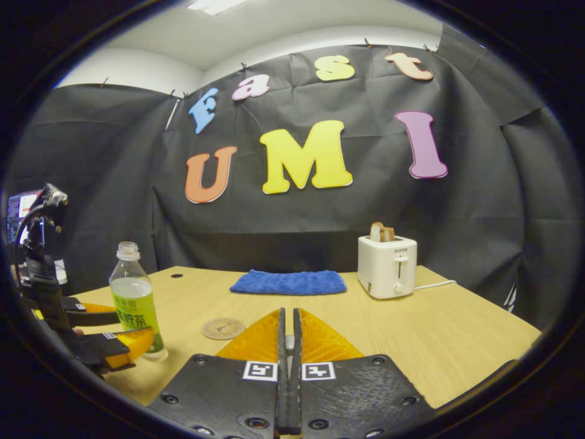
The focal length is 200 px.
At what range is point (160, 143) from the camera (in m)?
1.003

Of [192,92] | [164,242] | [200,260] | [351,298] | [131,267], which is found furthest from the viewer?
[192,92]

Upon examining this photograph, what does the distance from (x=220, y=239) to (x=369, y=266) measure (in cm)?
60.2

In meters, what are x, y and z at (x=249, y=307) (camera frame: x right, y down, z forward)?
(-0.108, 0.249, 0.431)

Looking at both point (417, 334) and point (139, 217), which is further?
point (139, 217)

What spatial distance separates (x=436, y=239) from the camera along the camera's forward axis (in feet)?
1.798

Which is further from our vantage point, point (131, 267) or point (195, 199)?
point (195, 199)

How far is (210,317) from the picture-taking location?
366 millimetres

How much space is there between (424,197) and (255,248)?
0.660 m

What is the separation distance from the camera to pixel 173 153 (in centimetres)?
96.5

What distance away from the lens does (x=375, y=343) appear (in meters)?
0.243

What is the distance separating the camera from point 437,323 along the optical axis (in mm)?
244

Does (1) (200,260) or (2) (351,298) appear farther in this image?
(1) (200,260)

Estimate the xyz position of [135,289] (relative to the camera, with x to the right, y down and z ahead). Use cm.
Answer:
(-19.6, 9.6, 16.6)

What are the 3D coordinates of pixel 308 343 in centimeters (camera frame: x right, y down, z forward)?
(0.9, 7.9, 8.8)

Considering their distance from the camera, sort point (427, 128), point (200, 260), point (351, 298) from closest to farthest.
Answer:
1. point (351, 298)
2. point (427, 128)
3. point (200, 260)

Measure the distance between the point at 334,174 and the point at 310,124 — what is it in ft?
0.896

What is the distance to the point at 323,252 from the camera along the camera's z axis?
0.672 meters

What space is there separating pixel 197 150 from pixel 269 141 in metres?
0.445

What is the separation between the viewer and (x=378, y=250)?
419mm

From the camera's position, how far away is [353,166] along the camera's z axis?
641 mm

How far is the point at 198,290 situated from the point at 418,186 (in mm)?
824

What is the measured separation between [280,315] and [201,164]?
0.965 metres
